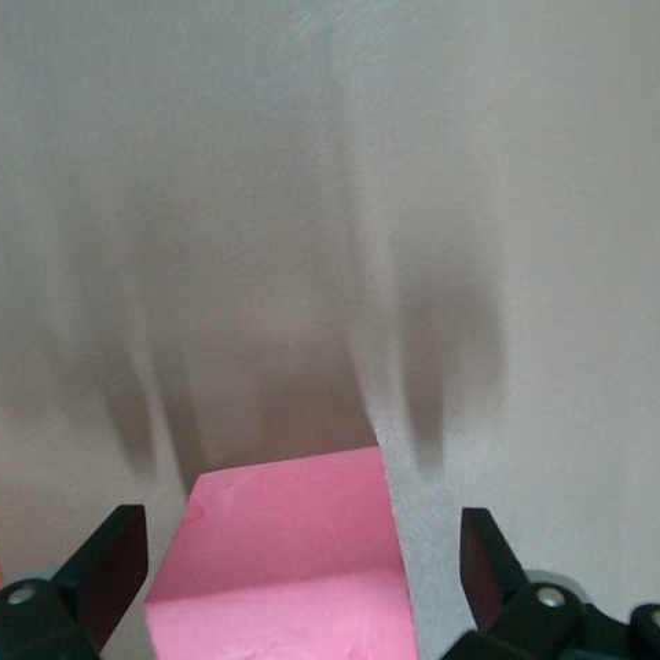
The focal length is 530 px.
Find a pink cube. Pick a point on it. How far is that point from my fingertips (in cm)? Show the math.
Where the fingertips would meet: pixel (303, 537), depth ≈ 16.4 cm
Pink cube: pixel (282, 567), depth ≈ 11.8 cm
Ahead = object depth − fingertip depth = 11.8 − 16.4 = -4.6 cm
Right of the fingertips ≈ -0.2 cm
Down from the fingertips ≈ -1.1 cm
Total distance = √(ahead² + right² + down²) = √((-4.6)² + (-0.2)² + (-1.1)²) = 4.7 cm
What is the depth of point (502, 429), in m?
0.170
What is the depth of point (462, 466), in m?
0.173
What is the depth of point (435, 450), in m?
0.171
